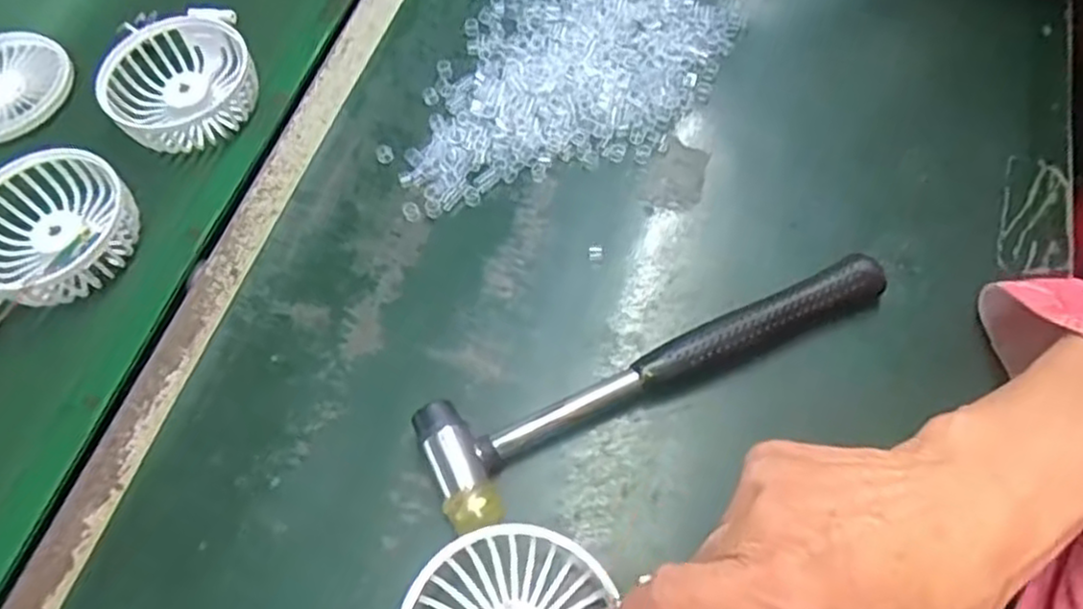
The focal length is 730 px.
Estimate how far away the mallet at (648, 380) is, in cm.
35.2
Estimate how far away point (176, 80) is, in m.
0.438
